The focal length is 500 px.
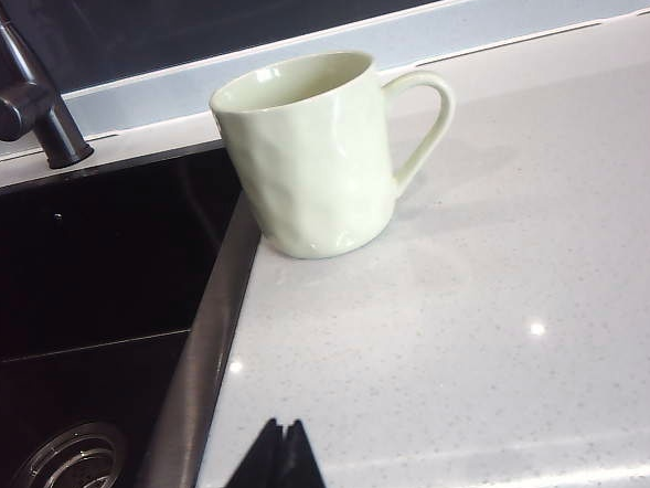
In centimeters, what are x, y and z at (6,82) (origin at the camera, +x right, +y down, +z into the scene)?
(-32.0, -16.2, 51.1)

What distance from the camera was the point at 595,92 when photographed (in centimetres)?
38.3

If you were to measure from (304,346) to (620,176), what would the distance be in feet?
0.668

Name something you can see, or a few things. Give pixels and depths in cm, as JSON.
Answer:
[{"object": "speckled stone desk", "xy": [505, 314], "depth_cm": 21.8}, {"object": "pale cream dimpled ceramic mug", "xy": [313, 154], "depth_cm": 24.6}]

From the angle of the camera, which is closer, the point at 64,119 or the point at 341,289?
the point at 341,289

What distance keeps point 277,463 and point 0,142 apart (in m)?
0.655

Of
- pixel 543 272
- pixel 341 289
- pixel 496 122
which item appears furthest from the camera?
pixel 496 122

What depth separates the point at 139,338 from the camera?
58.7 centimetres

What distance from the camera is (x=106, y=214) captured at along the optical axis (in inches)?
19.77

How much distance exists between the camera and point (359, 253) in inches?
11.08

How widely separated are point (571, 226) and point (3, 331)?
60.7 cm

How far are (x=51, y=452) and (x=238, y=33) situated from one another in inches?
18.51

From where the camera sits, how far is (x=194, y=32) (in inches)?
22.01

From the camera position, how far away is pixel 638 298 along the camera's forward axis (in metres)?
0.207

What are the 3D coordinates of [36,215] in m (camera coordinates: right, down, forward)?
(-0.284, -0.028, 0.504)

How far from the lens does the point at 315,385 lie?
0.211 metres

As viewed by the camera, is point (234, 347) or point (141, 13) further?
point (141, 13)

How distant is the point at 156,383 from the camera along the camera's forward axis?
0.532 meters
